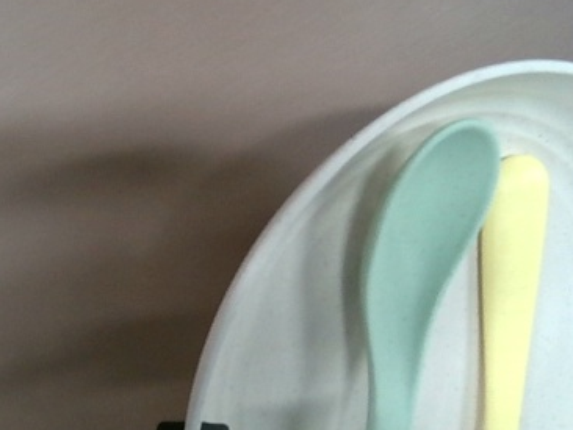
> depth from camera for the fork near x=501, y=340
It's roughly 22.6 centimetres from the lens.
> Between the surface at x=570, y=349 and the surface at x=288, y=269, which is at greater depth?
the surface at x=570, y=349
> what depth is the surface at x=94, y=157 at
About 21.9 centimetres from the camera.
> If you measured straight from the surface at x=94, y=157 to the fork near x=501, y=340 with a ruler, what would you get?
~16.3 centimetres
